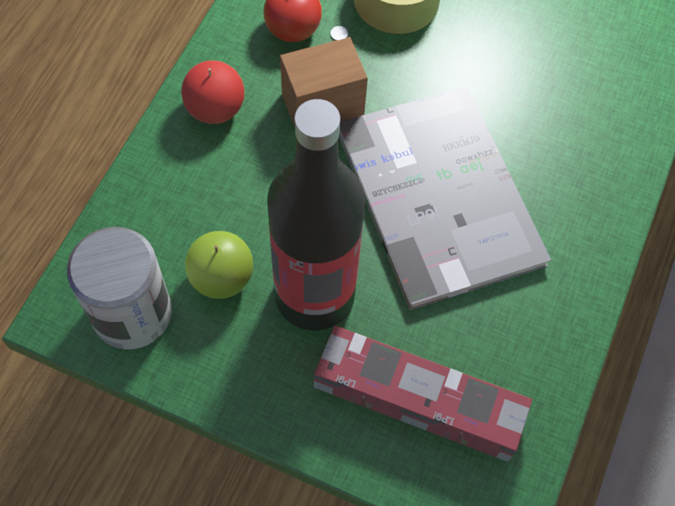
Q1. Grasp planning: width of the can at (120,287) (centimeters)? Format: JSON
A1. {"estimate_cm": 7.0}

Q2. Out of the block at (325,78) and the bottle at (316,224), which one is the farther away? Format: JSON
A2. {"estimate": "block"}

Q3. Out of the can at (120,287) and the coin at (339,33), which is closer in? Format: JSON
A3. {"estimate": "can"}

